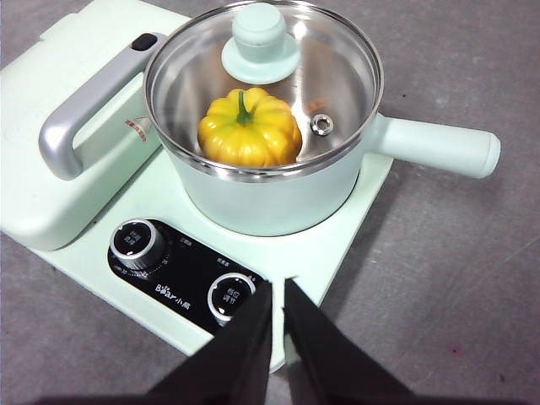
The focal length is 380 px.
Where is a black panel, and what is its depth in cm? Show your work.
Position in the image: (181, 283)
Opposite edges: (162, 303), (198, 241)
Apparent span = √((198 − 162)² + (303 − 241)²) = 72 px
True span ≈ 5.1 cm
Distance from the camera = focal length × true span ÷ apparent span = 380 × 5.1 ÷ 72 = 26.9 cm
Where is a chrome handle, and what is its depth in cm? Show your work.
Position in the image: (80, 118)
Opposite edges: (49, 167), (126, 46)
Apparent span = √((126 − 49)² + (167 − 46)²) = 143 px
True span ≈ 11.0 cm
Distance from the camera = focal length × true span ÷ apparent span = 380 × 11.0 ÷ 143 = 29.2 cm
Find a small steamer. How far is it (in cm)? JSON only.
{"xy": [270, 194], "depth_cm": 23.6}
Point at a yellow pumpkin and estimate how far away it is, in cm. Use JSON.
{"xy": [250, 128], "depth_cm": 28.0}
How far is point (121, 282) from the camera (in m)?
0.28
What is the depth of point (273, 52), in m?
0.22
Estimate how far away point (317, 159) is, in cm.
21.8
